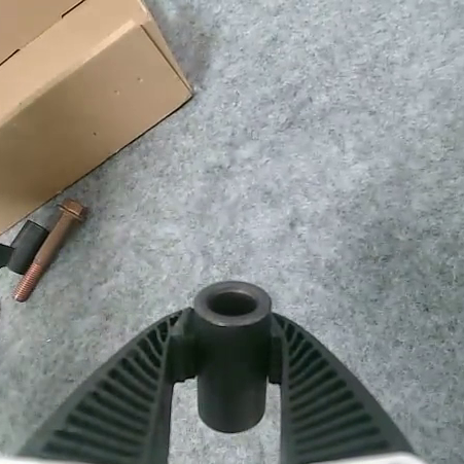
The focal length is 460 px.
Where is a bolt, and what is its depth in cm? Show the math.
Pixel: (73, 213)
Edge pixels: (13, 294), (78, 203)
Apparent size = sqrt((78 - 13)^2 + (294 - 203)^2) = 112 px
Actual size ≈ 7.3 cm
Distance = focal length * actual size / apparent size = 460 * 7.3 / 112 = 30.0 cm
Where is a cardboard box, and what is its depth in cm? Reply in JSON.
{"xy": [4, 143], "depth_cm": 28.3}
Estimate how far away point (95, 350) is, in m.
0.273
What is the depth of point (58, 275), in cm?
30.6
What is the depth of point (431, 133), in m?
0.248
